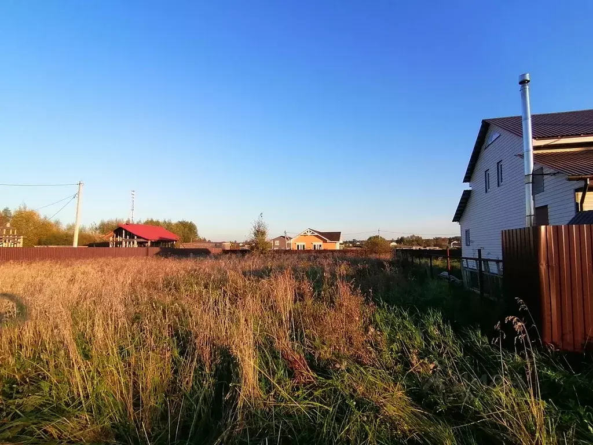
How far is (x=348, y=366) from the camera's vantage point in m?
3.31

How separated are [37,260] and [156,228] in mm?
29209

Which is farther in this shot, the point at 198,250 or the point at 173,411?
the point at 198,250

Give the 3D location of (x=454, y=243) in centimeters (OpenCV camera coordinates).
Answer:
(2809, 366, 5959)

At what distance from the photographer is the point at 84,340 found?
419cm

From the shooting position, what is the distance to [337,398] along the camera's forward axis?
2.89 metres

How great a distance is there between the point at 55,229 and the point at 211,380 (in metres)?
54.4

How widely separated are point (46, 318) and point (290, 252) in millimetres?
26422

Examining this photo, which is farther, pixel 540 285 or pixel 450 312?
pixel 450 312

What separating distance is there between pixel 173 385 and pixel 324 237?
59753 millimetres

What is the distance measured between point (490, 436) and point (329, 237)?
63990 millimetres

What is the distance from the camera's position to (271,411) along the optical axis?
2.77m

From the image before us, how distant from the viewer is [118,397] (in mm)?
3018

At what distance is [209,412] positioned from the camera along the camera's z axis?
2895 millimetres

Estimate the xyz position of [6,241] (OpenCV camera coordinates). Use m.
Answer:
(-26.75, 1.73, 30.84)

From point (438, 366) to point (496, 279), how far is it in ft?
11.2

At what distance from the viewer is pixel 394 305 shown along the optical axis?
534cm

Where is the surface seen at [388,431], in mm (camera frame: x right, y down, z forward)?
(685, 1549, 2484)

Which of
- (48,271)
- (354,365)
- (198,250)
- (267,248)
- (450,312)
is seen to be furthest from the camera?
(198,250)

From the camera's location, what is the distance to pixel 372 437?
2385 millimetres

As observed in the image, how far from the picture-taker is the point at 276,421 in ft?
8.70

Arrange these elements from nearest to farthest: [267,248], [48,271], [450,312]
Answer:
[450,312] → [48,271] → [267,248]

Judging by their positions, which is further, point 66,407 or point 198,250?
point 198,250
